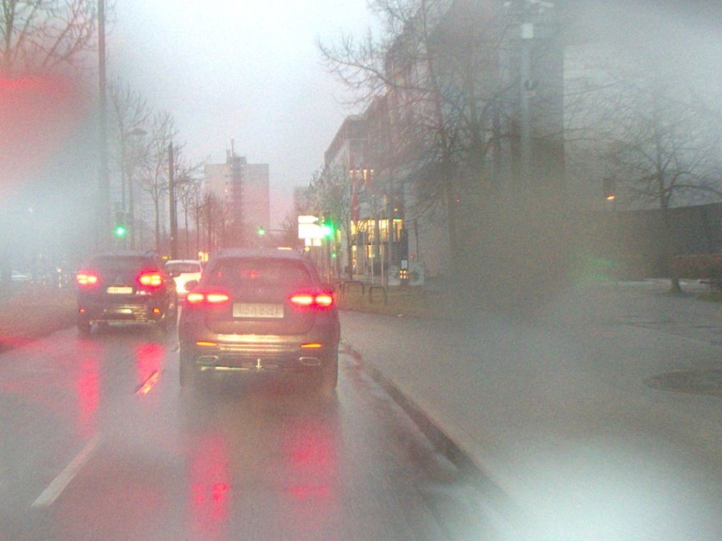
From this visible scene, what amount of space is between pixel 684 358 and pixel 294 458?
6.23 m

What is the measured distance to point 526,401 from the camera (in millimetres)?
11907

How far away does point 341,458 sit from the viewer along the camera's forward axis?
1266 cm

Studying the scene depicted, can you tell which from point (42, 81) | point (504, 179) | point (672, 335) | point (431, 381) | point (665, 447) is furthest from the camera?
point (504, 179)

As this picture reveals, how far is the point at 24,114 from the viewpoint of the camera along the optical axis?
84.8ft

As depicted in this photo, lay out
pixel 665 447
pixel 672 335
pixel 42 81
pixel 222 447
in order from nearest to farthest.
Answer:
1. pixel 665 447
2. pixel 222 447
3. pixel 672 335
4. pixel 42 81

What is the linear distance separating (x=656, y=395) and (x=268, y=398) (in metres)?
4.10

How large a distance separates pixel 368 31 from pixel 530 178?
19.9ft

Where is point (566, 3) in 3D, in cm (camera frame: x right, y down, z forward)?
(552, -685, 3172)

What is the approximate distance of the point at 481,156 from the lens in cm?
3188

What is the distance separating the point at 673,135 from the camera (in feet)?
120

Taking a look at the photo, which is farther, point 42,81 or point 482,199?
point 482,199

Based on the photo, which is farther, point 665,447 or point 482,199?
point 482,199

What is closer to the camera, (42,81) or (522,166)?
(42,81)

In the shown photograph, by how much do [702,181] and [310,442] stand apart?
2702cm

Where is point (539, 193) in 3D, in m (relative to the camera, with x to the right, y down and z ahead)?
(4.30, -1.76, 28.55)

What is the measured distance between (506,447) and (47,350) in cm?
1126

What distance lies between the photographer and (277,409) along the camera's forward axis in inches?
497

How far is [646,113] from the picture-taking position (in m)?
31.3

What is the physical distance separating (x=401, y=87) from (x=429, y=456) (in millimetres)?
25097

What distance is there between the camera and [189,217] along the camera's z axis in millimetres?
12607

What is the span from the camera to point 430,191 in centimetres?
3233

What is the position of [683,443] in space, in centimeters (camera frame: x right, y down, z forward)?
(253, 130, 939)
